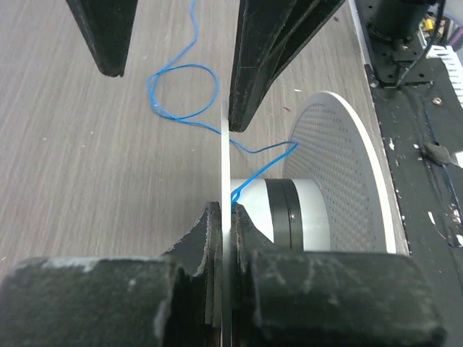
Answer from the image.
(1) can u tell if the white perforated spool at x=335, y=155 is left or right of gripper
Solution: Right.
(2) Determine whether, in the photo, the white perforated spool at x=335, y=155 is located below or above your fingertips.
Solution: Above.
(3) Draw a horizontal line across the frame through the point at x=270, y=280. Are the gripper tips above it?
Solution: Yes.
